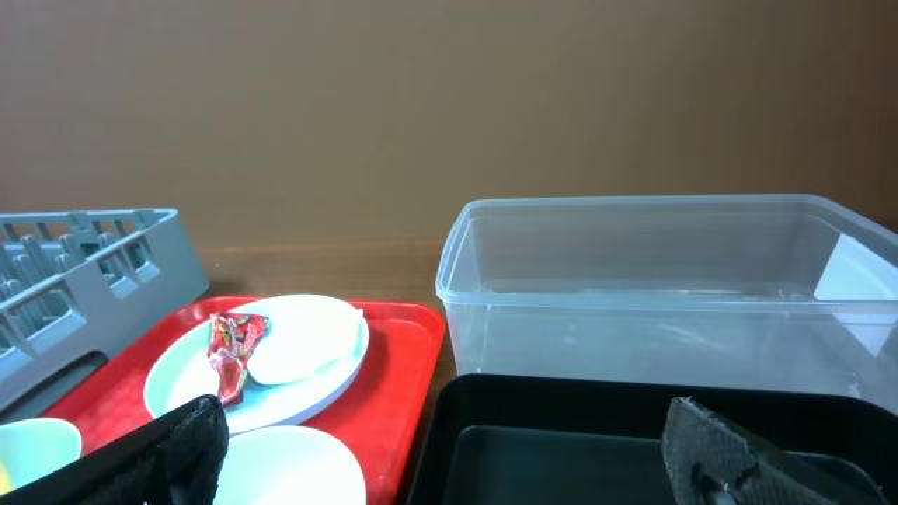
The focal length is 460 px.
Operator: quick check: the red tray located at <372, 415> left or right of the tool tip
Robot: left
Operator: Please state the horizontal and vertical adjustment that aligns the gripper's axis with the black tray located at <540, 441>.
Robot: 6 centimetres to the right, then 18 centimetres down
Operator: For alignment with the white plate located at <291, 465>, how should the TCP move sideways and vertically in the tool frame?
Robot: 9 centimetres to the left, then 15 centimetres down
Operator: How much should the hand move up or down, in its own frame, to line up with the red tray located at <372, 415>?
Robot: 19 centimetres down
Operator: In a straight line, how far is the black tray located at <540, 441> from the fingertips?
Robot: 25 centimetres
